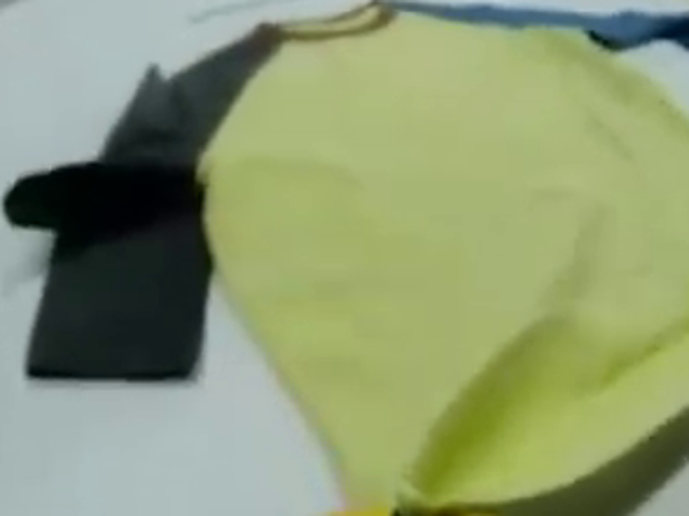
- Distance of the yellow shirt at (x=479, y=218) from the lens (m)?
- 0.232 m
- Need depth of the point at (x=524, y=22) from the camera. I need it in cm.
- 41.3 cm
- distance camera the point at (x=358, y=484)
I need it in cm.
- 15.1 cm
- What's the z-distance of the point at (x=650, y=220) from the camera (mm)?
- 227 mm
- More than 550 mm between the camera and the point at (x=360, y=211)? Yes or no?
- no
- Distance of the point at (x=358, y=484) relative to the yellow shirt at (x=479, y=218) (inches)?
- 5.4 in
